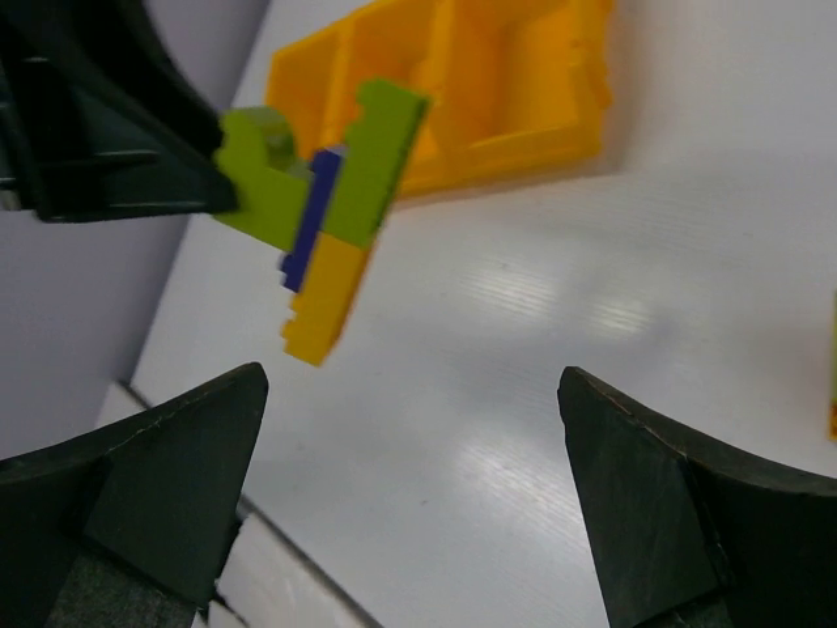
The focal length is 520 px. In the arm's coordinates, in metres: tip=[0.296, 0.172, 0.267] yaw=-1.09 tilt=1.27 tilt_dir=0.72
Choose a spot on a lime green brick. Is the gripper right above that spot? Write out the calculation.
Lime green brick: pixel (256, 156)
Spot straight below the gripper: (648, 434)
Error right in the picture ≈ -0.066 m
Error up in the picture ≈ 0.092 m
Picture right, in the arm's axes = (cos(yaw), sin(yaw)) = (cos(-1.09), sin(-1.09)) = (0.462, -0.887)
Picture up, in the arm's axes = (-sin(yaw), cos(yaw)) = (0.887, 0.462)
Move = error right * picture right + error up * picture up = -0.066 * (0.462, -0.887) + 0.092 * (0.887, 0.462) = (0.051, 0.101) m
New position = tip + move = (0.296, 0.172) + (0.051, 0.101) = (0.347, 0.273) m
Distance to move = sqrt(0.051^2 + 0.101^2) = 0.113 m
Lined up (within 0.02 m)? 0.113 >= 0.02, so no
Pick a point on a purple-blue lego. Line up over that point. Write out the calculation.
Purple-blue lego: pixel (327, 162)
Spot straight below the gripper: (648, 434)
Error right in the picture ≈ -0.039 m
Error up in the picture ≈ 0.085 m
Picture right, in the arm's axes = (cos(yaw), sin(yaw)) = (cos(-1.09), sin(-1.09)) = (0.462, -0.887)
Picture up, in the arm's axes = (-sin(yaw), cos(yaw)) = (0.887, 0.462)
Move = error right * picture right + error up * picture up = -0.039 * (0.462, -0.887) + 0.085 * (0.887, 0.462) = (0.057, 0.074) m
New position = tip + move = (0.296, 0.172) + (0.057, 0.074) = (0.353, 0.246) m
Distance to move = sqrt(0.057^2 + 0.074^2) = 0.093 m
Lined up before moving (within 0.02 m)? 0.093 >= 0.02, so no
